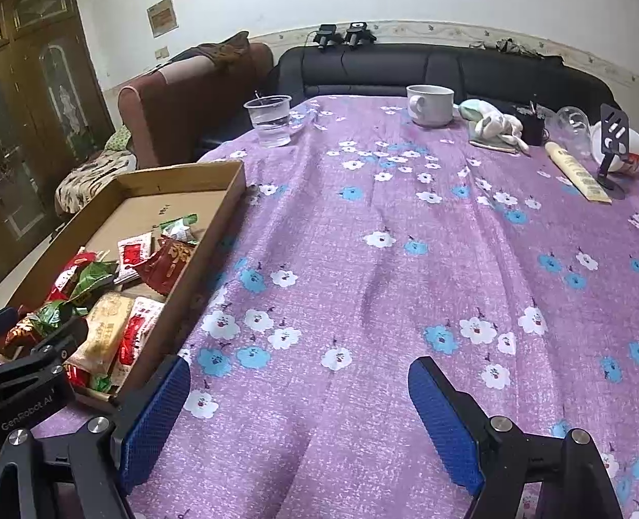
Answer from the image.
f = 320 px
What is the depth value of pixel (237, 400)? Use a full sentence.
Pixel (237, 400) lies at roughly 174 mm from the camera.
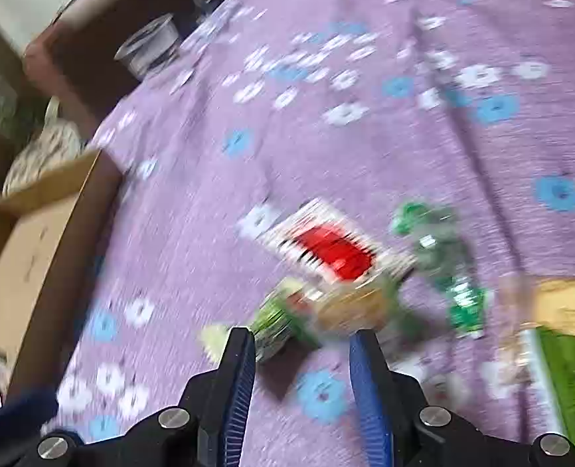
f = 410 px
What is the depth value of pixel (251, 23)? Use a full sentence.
Pixel (251, 23) lies at roughly 483 mm from the camera.
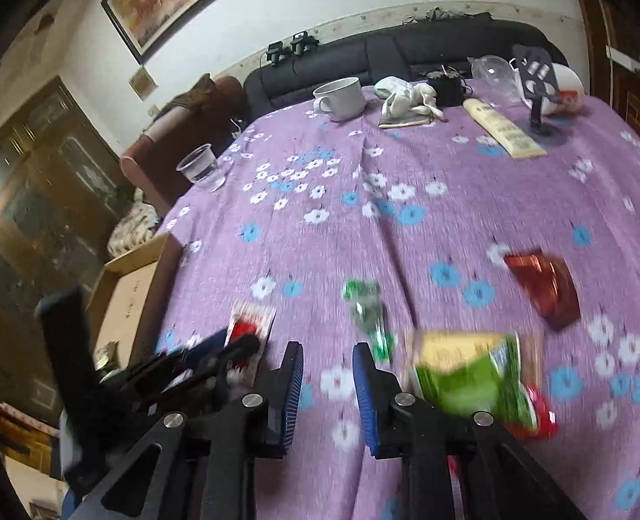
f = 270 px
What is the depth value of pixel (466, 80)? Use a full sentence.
Pixel (466, 80) lies at roughly 344 mm from the camera.
